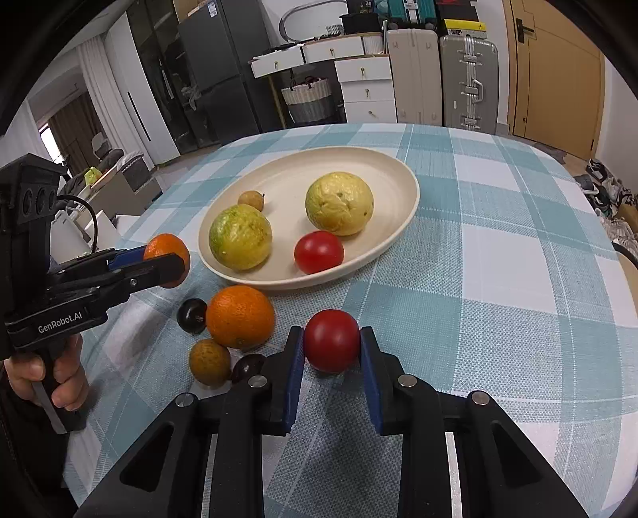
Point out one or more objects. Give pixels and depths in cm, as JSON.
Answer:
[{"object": "tomato", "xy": [332, 341], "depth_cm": 10.8}, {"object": "cloth", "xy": [499, 279], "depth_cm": 14.0}]

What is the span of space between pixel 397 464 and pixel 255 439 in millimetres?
79

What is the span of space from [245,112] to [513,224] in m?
2.043

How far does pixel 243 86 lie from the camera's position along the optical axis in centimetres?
134.5

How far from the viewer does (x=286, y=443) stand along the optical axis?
10.5cm

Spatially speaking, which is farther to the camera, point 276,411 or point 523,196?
point 523,196

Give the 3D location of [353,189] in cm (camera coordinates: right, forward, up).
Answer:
(1.5, 15.4, 5.7)

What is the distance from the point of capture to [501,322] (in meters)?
0.122

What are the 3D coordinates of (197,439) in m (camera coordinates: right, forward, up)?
(-0.042, 0.056, -0.051)

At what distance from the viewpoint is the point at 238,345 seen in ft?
0.414

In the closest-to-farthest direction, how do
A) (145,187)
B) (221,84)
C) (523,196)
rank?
1. (523,196)
2. (145,187)
3. (221,84)

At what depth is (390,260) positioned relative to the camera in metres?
0.169

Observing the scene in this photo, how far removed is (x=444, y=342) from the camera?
12.4 cm

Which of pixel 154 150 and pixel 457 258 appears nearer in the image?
pixel 457 258

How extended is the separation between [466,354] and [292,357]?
0.095 metres

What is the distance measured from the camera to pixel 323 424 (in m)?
0.109

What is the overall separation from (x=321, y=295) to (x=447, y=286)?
3.29 inches

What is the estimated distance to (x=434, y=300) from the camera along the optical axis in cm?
14.3
